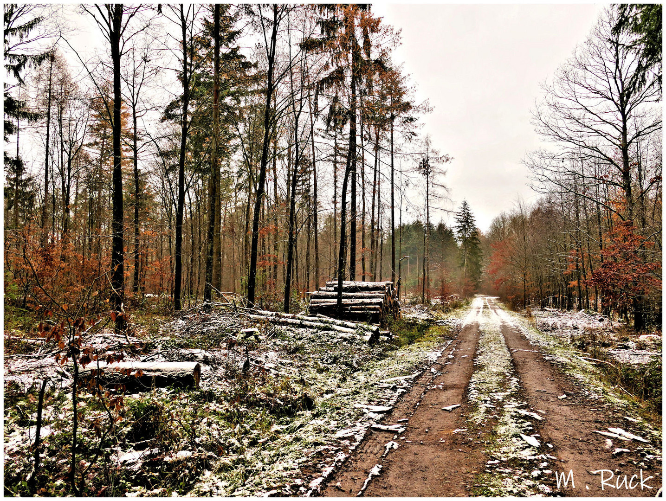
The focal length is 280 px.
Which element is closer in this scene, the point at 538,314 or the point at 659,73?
the point at 659,73

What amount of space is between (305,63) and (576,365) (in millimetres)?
14316

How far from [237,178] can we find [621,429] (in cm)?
2262

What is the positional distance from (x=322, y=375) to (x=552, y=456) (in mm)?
4046

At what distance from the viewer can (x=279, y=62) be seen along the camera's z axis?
512 inches

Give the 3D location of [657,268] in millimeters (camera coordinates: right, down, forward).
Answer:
(10498, 577, 9203)

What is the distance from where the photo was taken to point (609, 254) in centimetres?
1151

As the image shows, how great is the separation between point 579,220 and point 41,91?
129 feet

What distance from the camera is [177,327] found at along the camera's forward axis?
783 centimetres

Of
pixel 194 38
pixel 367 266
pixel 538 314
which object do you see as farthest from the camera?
pixel 367 266

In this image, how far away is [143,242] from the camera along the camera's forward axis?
1480 cm

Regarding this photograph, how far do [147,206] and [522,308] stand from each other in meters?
37.8

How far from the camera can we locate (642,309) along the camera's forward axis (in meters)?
12.1

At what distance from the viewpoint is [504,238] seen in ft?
144

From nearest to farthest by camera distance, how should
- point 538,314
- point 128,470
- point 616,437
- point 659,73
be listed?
point 128,470 → point 616,437 → point 659,73 → point 538,314

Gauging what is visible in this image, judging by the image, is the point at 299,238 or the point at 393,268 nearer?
the point at 393,268

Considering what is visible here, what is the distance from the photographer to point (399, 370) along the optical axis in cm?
705

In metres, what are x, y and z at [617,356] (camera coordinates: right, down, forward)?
(8.11, 3.02, 8.11)

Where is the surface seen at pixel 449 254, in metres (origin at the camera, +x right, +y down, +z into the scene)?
(23.97, 0.81, 58.59)

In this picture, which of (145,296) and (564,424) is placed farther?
(145,296)

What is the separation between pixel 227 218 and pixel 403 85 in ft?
81.2

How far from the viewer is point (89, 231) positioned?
64.5 ft

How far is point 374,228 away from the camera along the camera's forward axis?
23.4 metres
